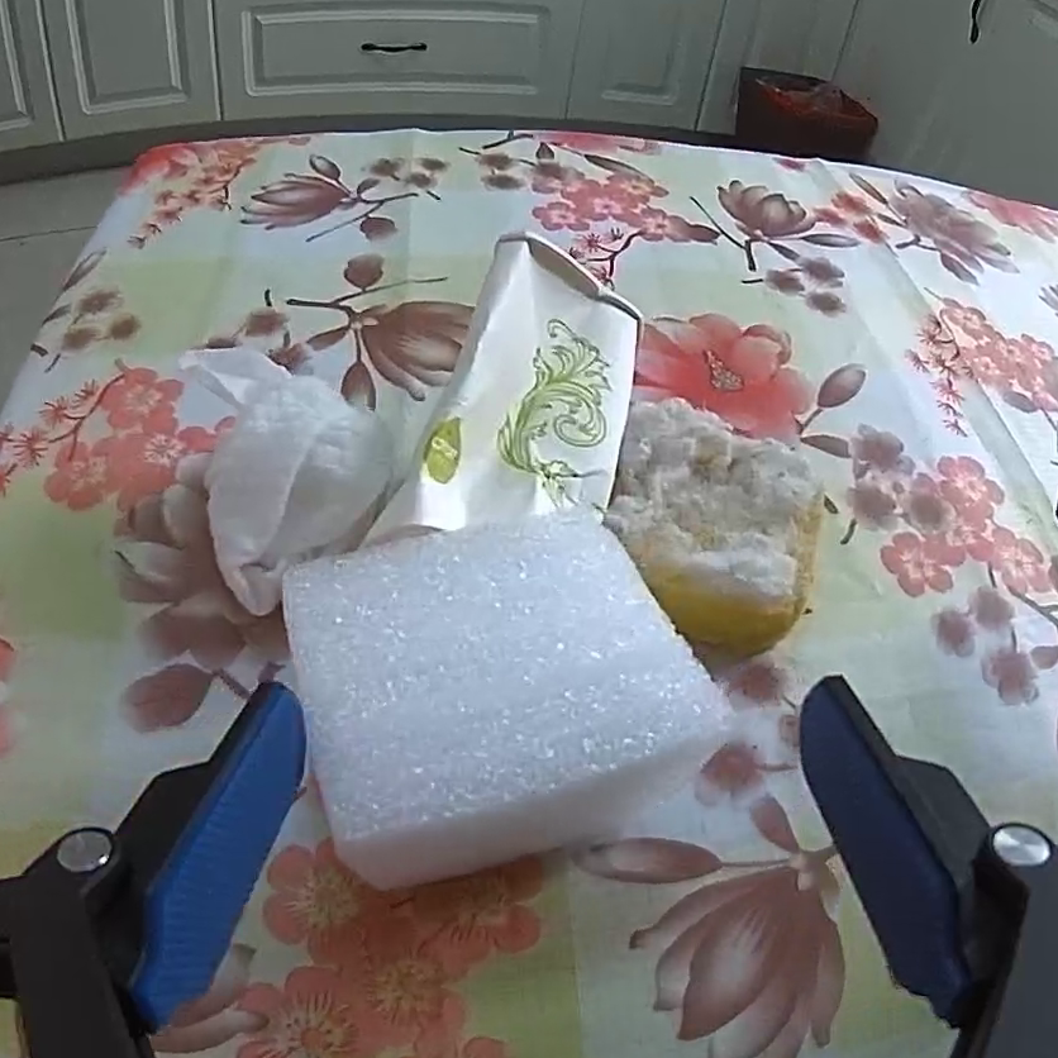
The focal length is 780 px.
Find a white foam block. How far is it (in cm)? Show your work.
Position in the image: (496, 690)
Edges: (309, 737), (686, 645)
Apparent size = √((686 − 309)² + (737 − 645)²) = 388 px
Actual size ≈ 6.5 cm
Depth = focal length × actual size / apparent size = 780 × 6.5 / 388 = 13.1 cm
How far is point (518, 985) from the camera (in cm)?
14.4
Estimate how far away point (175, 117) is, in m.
1.374
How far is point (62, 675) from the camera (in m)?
0.172
